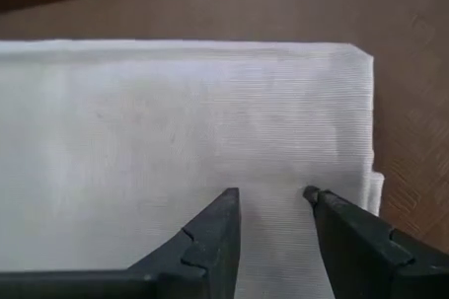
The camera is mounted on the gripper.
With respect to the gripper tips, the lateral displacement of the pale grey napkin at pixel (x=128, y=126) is 6.0 cm to the left.
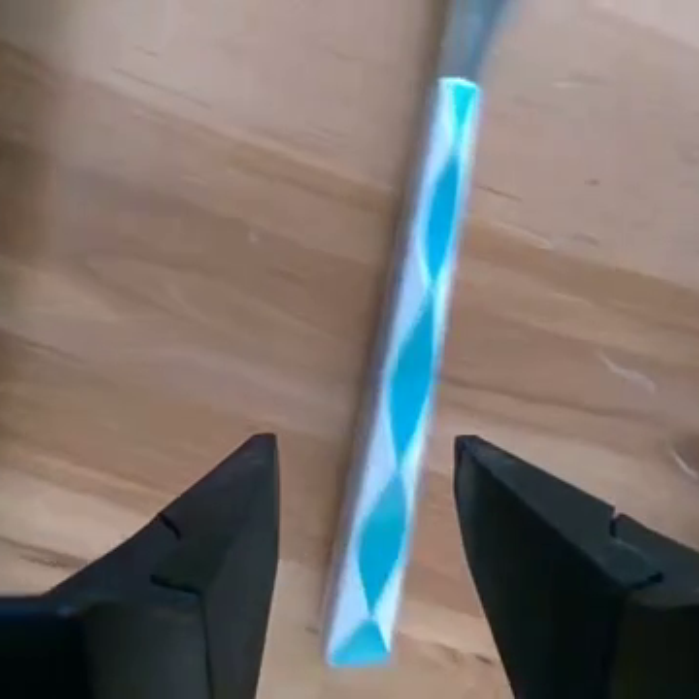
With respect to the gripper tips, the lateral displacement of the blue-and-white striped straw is 0.8 cm to the right.
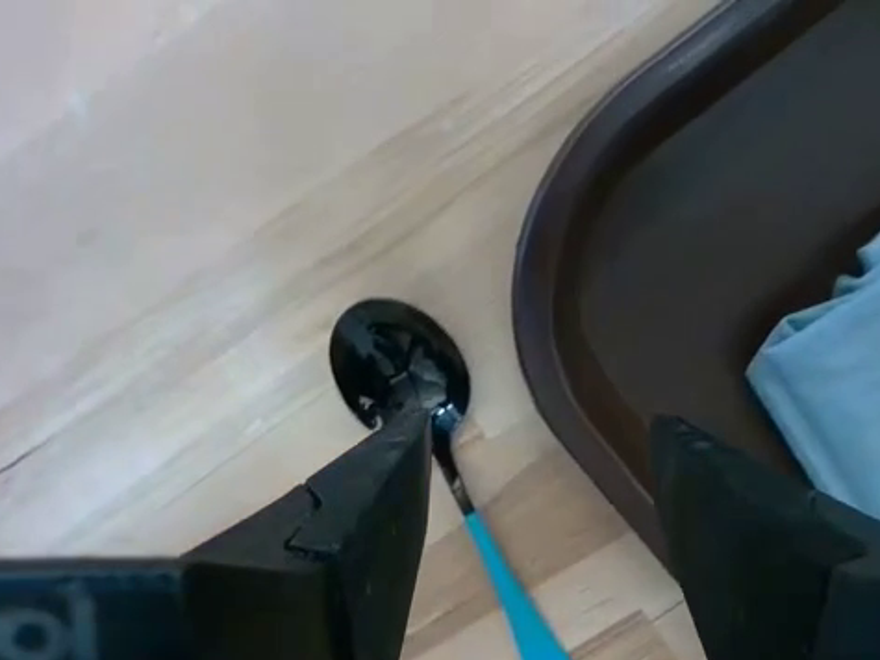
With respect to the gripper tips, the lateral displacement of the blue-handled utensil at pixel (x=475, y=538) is 1.7 cm to the left.
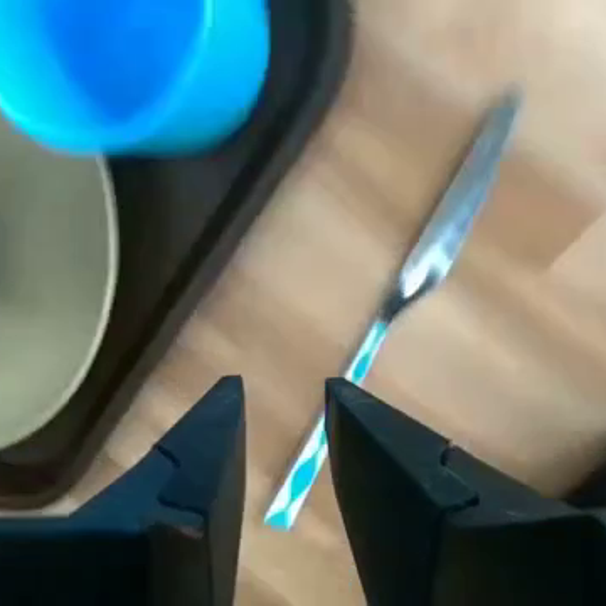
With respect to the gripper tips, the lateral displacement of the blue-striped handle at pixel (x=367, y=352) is 5.0 cm to the right.
